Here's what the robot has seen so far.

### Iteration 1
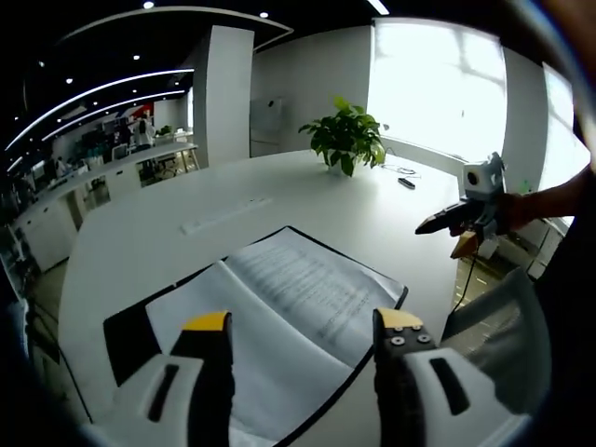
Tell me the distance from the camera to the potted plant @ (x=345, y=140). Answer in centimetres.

76.5 centimeters


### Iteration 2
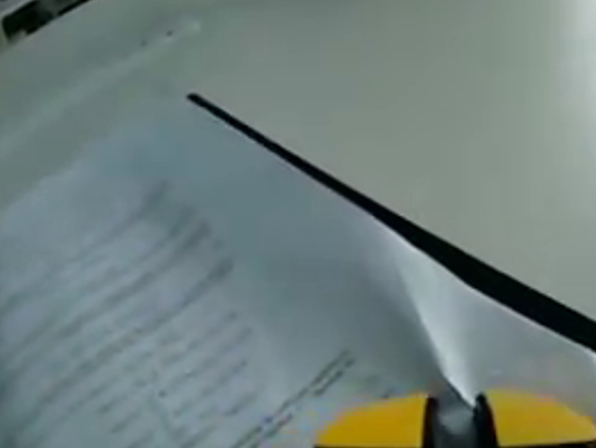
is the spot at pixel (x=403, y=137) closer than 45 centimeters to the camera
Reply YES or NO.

YES


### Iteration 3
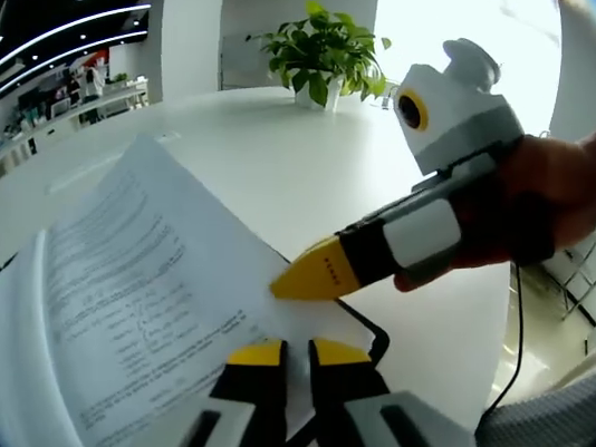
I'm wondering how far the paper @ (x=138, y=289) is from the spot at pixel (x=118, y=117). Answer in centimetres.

87.3 centimeters

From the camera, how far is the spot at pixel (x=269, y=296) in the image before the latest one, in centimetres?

16.5 centimeters

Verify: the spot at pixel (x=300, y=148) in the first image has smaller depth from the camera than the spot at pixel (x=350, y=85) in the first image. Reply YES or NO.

NO

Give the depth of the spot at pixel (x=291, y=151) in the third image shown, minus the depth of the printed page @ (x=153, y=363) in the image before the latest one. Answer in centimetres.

19.6 centimeters

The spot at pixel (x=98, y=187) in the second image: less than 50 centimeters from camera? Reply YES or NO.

YES

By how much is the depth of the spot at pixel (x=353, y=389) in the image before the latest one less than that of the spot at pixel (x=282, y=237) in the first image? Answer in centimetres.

31.0 centimeters

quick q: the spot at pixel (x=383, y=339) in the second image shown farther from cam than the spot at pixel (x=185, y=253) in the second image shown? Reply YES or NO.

NO

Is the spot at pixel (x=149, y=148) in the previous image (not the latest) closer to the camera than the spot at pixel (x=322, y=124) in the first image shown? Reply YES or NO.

YES

